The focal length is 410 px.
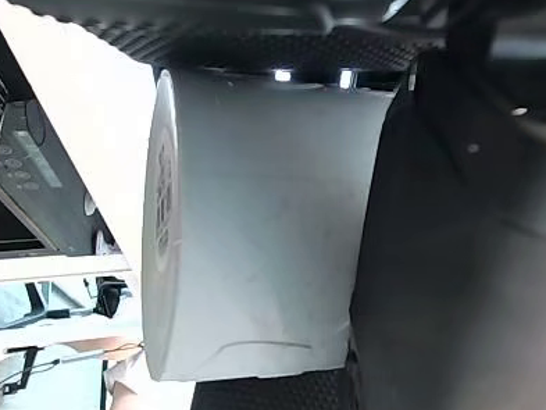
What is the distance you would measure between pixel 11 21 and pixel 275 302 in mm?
268

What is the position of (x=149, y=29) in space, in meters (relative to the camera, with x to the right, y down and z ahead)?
(-0.019, -0.026, 0.063)

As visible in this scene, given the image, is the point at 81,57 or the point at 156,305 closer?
the point at 156,305

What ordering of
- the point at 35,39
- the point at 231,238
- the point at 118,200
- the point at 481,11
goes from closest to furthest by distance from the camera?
1. the point at 481,11
2. the point at 231,238
3. the point at 35,39
4. the point at 118,200

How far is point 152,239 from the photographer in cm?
9.6

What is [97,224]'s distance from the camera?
61.3cm

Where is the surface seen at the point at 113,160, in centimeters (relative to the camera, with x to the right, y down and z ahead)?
(-15.1, -4.2, 39.9)

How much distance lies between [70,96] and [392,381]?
32.2cm

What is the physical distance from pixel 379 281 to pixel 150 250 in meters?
0.056

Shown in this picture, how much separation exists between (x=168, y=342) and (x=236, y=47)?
5.4cm

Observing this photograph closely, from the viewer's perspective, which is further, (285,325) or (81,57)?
(81,57)

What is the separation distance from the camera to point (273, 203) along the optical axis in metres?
0.076

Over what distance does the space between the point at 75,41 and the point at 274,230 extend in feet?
0.867

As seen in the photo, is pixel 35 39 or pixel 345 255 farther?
pixel 35 39

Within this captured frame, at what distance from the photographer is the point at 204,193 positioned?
0.074 metres

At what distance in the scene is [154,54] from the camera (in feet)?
0.248

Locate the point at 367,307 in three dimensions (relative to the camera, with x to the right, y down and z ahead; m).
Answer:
(0.016, 0.017, 0.070)

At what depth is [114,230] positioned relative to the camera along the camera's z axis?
53.0 centimetres

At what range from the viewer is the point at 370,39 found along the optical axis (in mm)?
62

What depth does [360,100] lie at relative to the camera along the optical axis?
0.083 meters

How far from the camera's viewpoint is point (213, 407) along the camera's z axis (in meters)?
0.092

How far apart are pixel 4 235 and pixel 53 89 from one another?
0.405 meters

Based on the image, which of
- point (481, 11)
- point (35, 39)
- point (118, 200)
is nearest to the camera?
point (481, 11)
